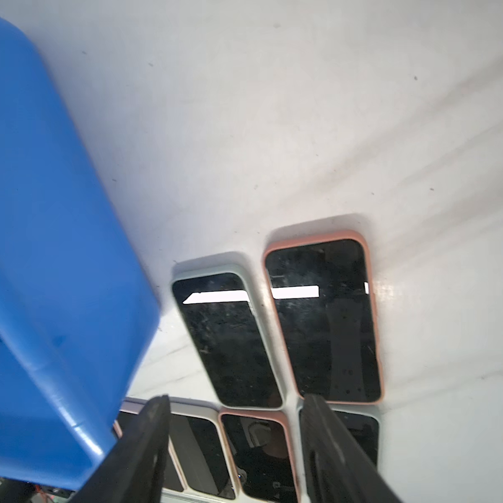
Q1. What's the camera's distance to the phone at 317,269?
[A] 4 in [B] 8 in [C] 2 in
A1. B

Q2. Hey, how wide's the phone at 317,269?
[A] 1 in [B] 3 in
A2. B

